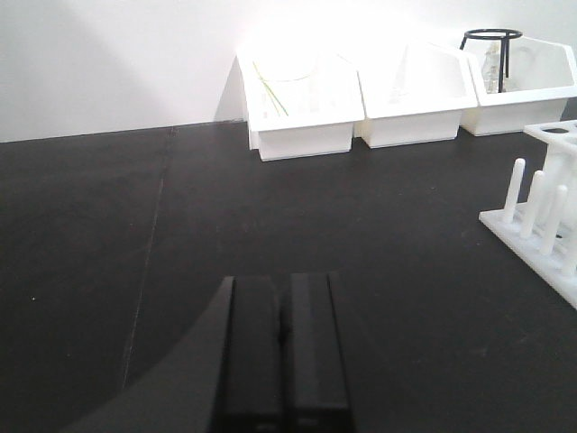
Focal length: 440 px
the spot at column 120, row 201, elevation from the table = 0.0 inches
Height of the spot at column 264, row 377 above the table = 7.2 inches
